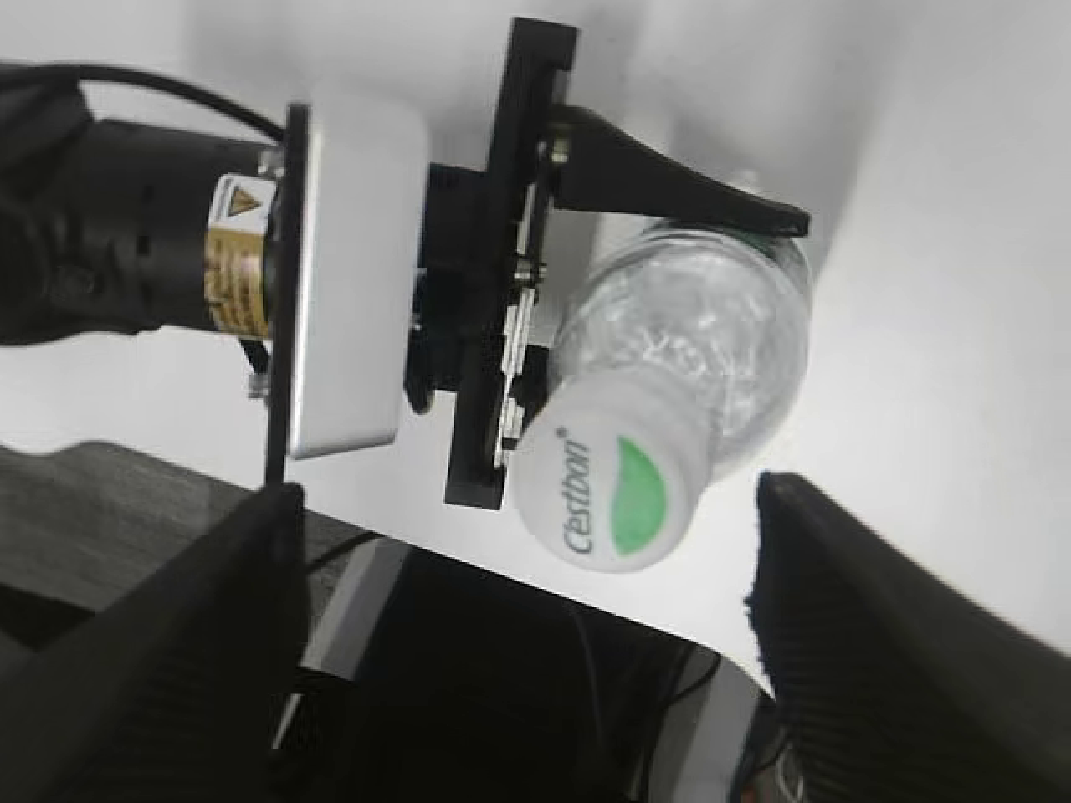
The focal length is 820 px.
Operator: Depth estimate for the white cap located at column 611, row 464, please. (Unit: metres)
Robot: 0.135
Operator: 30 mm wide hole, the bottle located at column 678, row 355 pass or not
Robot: No
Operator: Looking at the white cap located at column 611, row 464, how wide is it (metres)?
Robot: 0.030
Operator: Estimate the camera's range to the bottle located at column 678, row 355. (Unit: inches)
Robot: 6.9
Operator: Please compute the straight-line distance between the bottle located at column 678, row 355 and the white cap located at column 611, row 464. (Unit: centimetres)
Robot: 4.8
